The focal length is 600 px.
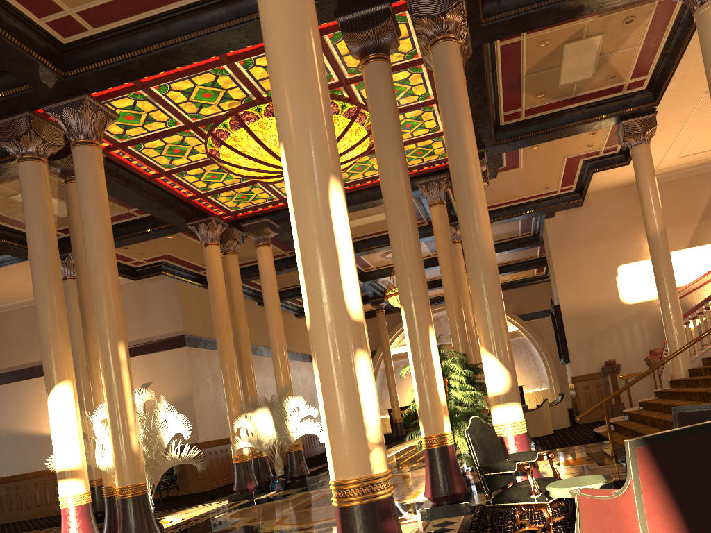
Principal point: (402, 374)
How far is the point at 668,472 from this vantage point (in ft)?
10.3

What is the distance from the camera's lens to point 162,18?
6912 mm

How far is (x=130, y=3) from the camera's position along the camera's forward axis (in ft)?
21.8

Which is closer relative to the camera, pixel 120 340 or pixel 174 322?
pixel 120 340

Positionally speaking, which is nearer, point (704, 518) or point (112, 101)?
point (704, 518)

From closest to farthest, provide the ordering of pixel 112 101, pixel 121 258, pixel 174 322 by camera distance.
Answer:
1. pixel 112 101
2. pixel 121 258
3. pixel 174 322

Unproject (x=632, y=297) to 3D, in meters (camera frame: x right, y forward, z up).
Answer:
(6.30, 16.68, 2.12)

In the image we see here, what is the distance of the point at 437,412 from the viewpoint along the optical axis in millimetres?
6807

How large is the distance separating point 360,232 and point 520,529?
1255 centimetres

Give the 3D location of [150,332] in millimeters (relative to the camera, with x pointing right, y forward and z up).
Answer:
(-7054, 16809, 1168)

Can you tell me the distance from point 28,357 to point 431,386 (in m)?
15.5

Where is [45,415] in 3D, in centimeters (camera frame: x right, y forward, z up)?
(-1027, 1736, -119)

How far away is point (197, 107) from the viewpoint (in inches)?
350

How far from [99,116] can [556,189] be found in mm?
11156

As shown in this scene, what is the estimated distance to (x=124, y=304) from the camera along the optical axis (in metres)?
17.0

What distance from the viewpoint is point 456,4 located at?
6760 millimetres

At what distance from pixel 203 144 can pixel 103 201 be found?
2.77m

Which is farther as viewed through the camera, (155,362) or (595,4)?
(155,362)

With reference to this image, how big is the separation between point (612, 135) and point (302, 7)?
10797 millimetres

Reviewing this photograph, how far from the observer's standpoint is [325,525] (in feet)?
24.7

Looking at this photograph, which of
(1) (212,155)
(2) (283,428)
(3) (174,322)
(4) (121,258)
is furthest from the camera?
(3) (174,322)

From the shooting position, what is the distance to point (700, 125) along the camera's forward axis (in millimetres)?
13306

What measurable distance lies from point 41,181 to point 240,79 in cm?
296
